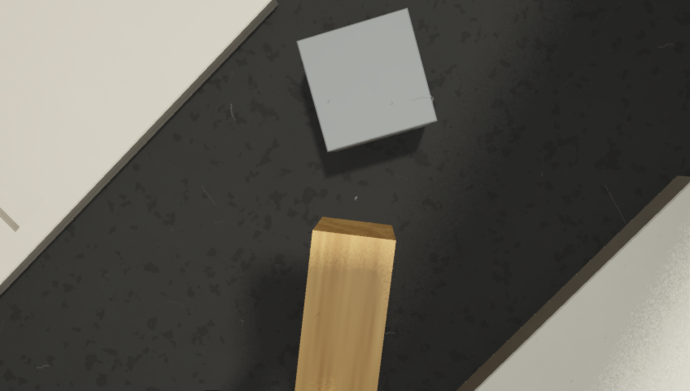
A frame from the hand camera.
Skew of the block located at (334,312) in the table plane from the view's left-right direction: 83 degrees
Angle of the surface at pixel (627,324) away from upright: 90 degrees
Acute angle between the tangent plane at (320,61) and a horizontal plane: 0 degrees
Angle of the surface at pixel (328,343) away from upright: 90 degrees
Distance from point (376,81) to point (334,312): 7.7 centimetres
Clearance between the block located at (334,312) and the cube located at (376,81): 2.6 centimetres
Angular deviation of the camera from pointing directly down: 6 degrees
